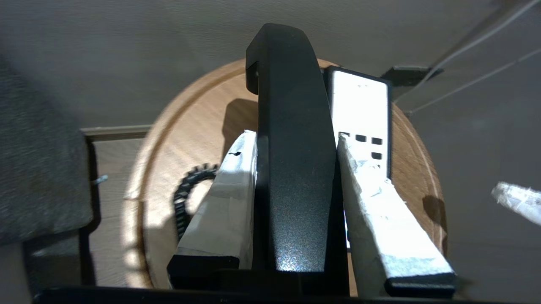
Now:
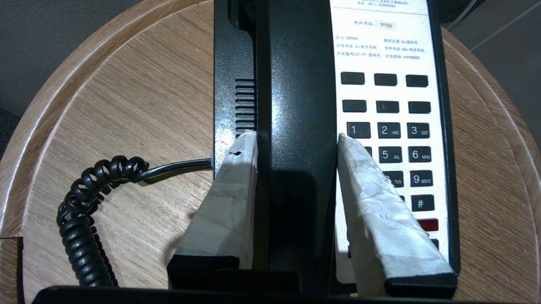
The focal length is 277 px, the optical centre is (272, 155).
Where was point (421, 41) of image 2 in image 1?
[382, 120]
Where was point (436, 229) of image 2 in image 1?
hidden
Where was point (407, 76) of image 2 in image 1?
[372, 138]
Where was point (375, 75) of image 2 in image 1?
[356, 135]
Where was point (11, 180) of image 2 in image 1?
[145, 166]
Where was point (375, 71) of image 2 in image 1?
[356, 133]
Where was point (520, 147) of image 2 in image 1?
[431, 186]
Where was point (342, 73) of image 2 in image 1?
[340, 133]
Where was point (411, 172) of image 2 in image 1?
hidden
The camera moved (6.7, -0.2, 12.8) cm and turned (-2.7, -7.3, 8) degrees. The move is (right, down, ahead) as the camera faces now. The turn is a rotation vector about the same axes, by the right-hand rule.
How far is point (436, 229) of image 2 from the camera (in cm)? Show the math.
Same point in image 1: hidden, so can't triangulate
Depth ≈ 16.9 cm
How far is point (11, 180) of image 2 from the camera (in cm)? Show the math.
Same point in image 1: (145, 166)
Lens distortion: small
With the camera's turn undone = (145, 166) rotated by (2.7, 7.3, -8) degrees = (187, 167)
Disparity in x = 187 - 11 = 176 px
Pixels from centre = 187 - 272 = -85 px
Depth = (focal length * move right - pixels from centre * move ahead) / disparity = (277 * 6.7 - (-85) * 12.8) / 176 = (1855.9 - (-1088)) / 176 = 2943.9 / 176 = 16.7 cm
